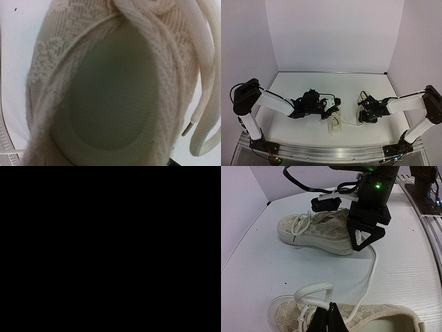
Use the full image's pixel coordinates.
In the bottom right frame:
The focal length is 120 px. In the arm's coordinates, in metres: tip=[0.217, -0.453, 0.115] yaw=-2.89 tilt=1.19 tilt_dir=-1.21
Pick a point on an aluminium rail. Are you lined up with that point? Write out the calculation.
Aluminium rail: pixel (428, 218)
Spot straight below the gripper: (345, 319)
Error right in the picture: about 0.263 m
Error up in the picture: about 0.196 m
Picture right, in the arm's axes = (cos(yaw), sin(yaw)) = (cos(-2.89), sin(-2.89)) = (-0.969, -0.249)
Picture up, in the arm's axes = (-sin(yaw), cos(yaw)) = (0.249, -0.969)
Move = error right * picture right + error up * picture up = 0.263 * (-0.969, -0.249) + 0.196 * (0.249, -0.969) = (-0.206, -0.255) m
New position = tip + move = (0.217, -0.453) + (-0.206, -0.255) = (0.011, -0.708) m
Length of the move = sqrt((-0.206)^2 + (-0.255)^2) = 0.328 m
Lined up (within 0.02 m)? 0.328 >= 0.02, so no
